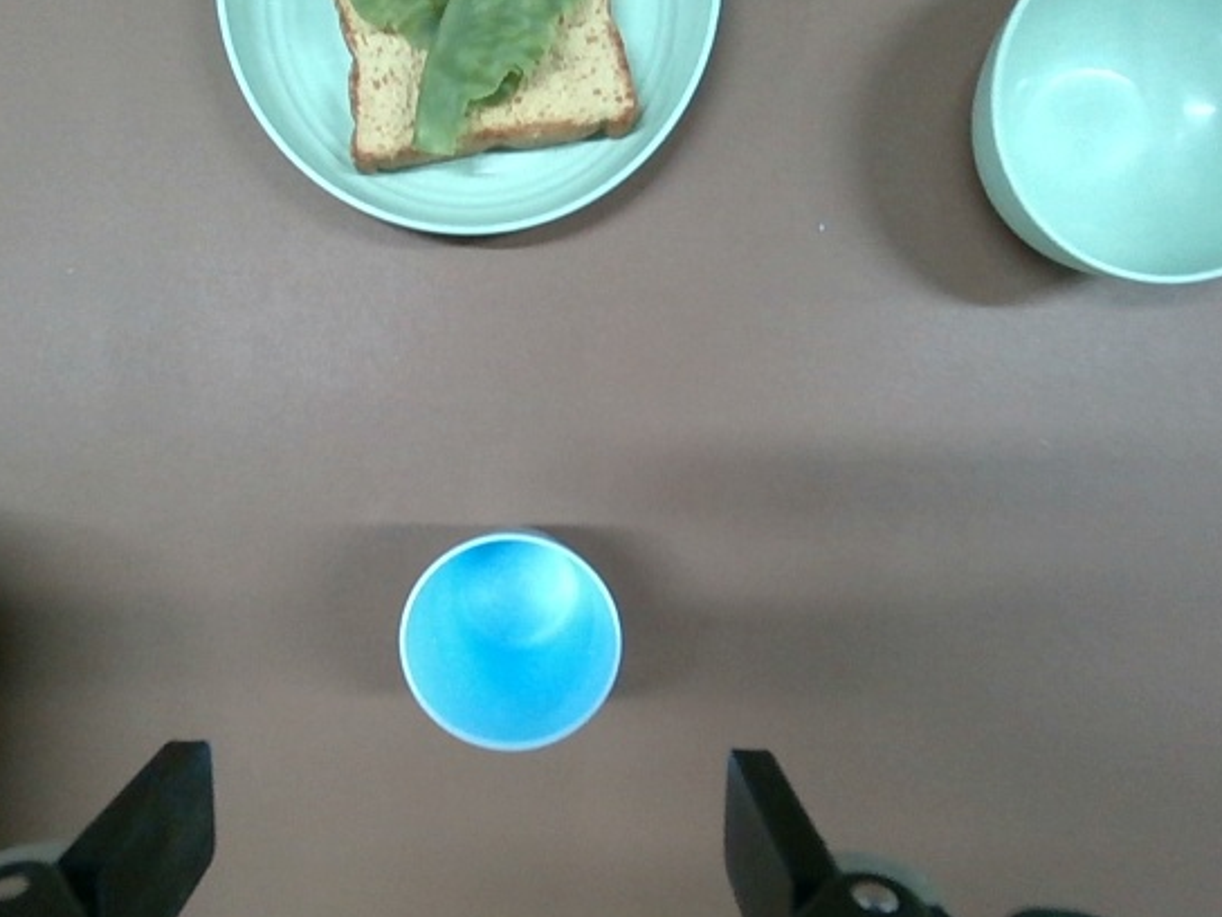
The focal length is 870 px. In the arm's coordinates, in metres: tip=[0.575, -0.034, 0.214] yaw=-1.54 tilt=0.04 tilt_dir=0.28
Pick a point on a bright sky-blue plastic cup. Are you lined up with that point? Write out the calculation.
Bright sky-blue plastic cup: pixel (511, 646)
Spot straight below the gripper: (508, 585)
Error right in the picture ≈ 0.000 m
Error up in the picture ≈ -0.027 m
Picture right, in the arm's axes = (cos(yaw), sin(yaw)) = (cos(-1.54), sin(-1.54)) = (0.031, -1.000)
Picture up, in the arm's axes = (-sin(yaw), cos(yaw)) = (1.000, 0.031)
Move = error right × picture right + error up × picture up = 0.000 × (0.031, -1.000) + (-0.027) × (1.000, 0.031) = (-0.027, -0.001) m
Target = tip + move = (0.575, -0.034) + (-0.027, -0.001) = (0.548, -0.035) m
Length of the move = √((-0.027)² + (-0.001)²) = 0.027 m
Lined up (within 0.02 m)? 0.027 ≥ 0.02, so no
